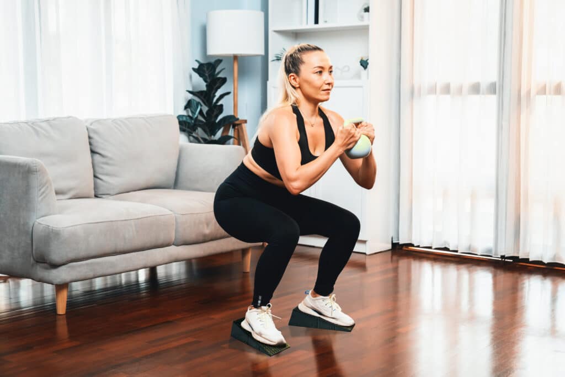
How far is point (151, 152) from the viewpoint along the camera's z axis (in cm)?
385

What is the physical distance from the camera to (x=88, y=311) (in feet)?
9.84

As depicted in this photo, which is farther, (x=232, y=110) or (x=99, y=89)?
(x=232, y=110)

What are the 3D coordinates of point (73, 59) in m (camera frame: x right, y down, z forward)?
(-1.22, -0.75, 4.03)

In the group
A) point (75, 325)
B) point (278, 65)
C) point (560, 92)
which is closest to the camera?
point (75, 325)

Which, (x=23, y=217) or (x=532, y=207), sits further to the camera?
(x=532, y=207)

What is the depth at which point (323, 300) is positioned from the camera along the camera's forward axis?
2748 mm

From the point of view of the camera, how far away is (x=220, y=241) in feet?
11.7

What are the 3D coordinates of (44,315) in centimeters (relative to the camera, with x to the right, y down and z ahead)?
(-101, 54, 292)

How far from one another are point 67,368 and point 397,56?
3037 mm

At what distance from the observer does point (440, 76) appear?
4.30 metres

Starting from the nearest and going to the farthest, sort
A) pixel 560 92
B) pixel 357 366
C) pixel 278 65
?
1. pixel 357 366
2. pixel 560 92
3. pixel 278 65

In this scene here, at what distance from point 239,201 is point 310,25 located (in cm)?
231

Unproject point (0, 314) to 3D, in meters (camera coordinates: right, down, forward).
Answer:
(-1.21, 0.54, 2.95)

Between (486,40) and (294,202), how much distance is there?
205 centimetres

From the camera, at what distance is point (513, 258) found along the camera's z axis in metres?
4.14

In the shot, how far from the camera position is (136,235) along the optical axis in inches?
122

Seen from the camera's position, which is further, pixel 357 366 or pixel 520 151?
pixel 520 151

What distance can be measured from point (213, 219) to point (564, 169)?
201 centimetres

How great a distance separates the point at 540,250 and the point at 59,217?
2677mm

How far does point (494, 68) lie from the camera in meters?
4.11

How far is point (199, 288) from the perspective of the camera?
3.42 meters

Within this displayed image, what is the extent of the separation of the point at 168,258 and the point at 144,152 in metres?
0.79
